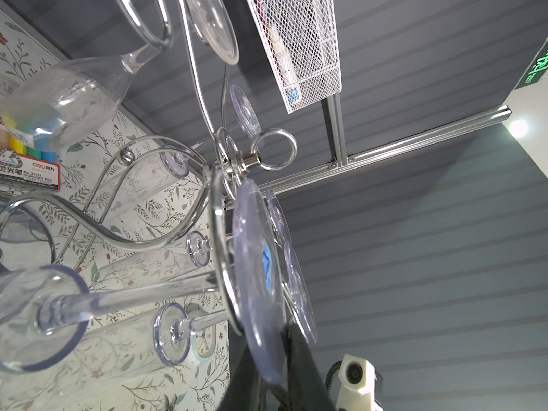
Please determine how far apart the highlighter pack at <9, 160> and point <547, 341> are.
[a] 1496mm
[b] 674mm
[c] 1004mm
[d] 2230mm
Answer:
[c] 1004mm
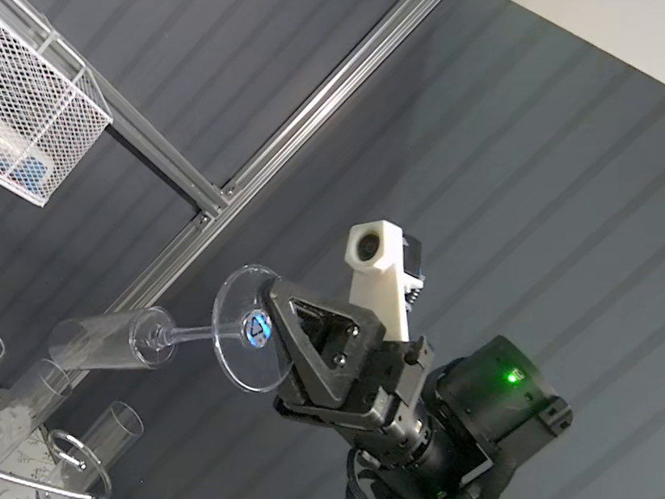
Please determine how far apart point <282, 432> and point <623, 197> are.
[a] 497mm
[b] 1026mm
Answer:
[a] 497mm
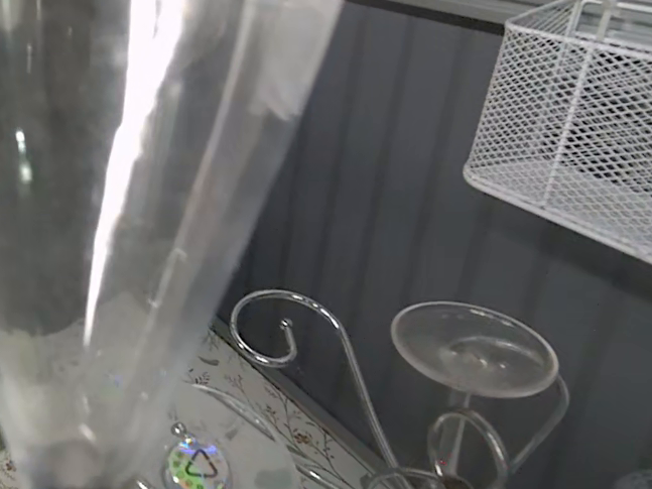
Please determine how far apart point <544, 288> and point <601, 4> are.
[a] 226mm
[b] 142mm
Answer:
[a] 226mm
